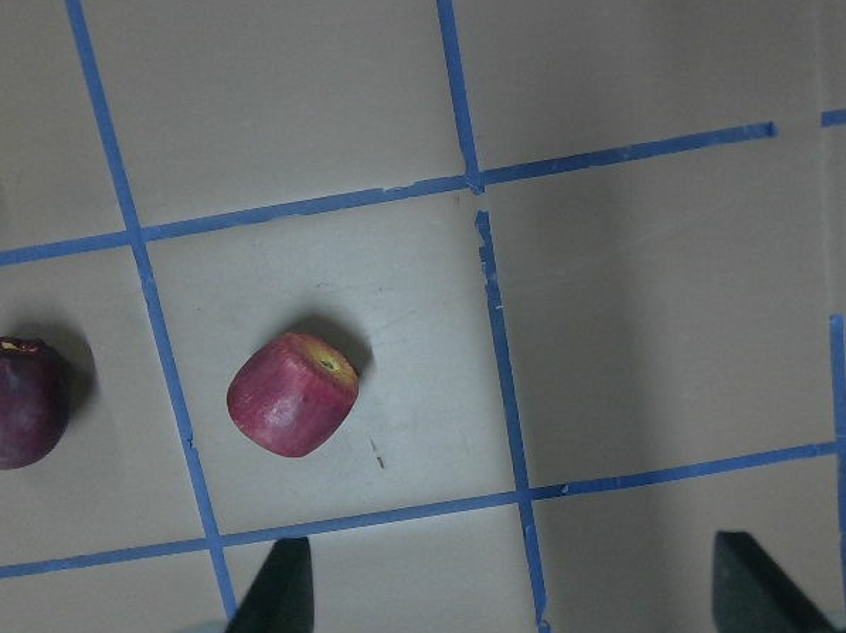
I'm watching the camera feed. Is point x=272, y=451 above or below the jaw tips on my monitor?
above
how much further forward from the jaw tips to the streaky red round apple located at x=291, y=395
26.8 centimeters
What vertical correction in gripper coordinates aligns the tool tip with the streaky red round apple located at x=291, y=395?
down: 2.5 centimeters
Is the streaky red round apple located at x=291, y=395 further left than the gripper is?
yes
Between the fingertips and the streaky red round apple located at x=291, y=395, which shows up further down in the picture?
the fingertips
